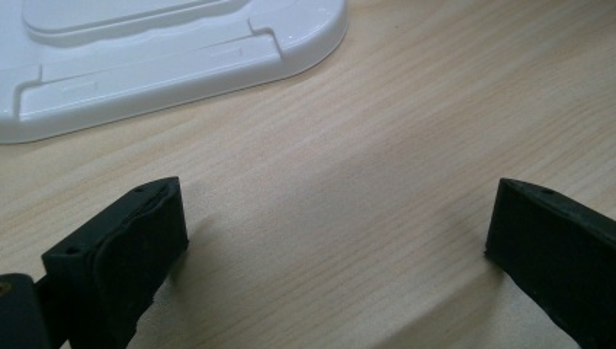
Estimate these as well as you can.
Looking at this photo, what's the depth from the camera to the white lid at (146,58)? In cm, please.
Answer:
12.2 centimetres or so.
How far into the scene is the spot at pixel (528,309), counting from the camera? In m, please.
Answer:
Looks like 0.092 metres.
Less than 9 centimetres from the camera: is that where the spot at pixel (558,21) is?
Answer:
no
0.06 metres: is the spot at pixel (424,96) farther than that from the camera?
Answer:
yes
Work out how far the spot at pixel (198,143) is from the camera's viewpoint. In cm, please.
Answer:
I'd estimate 11.6 centimetres.
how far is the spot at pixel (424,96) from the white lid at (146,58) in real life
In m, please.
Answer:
Around 0.111 metres, point to point.
